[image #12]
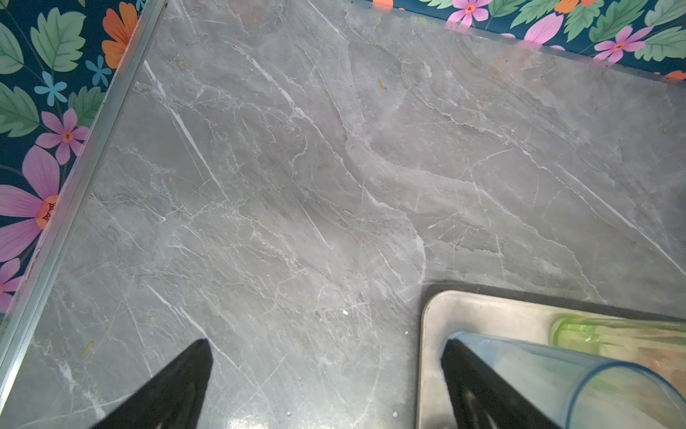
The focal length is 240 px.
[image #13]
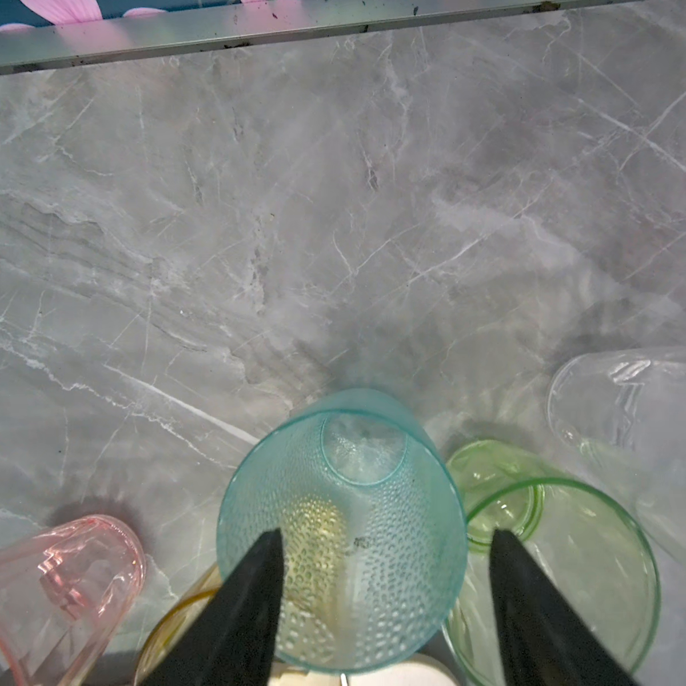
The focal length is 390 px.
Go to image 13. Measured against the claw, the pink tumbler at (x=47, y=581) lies left.
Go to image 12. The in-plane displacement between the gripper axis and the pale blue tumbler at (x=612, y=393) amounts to 15.3 cm right and 4.9 cm down.
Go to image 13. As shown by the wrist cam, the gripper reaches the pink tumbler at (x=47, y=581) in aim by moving down.
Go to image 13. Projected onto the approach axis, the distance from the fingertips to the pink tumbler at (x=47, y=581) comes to 5.4 cm.
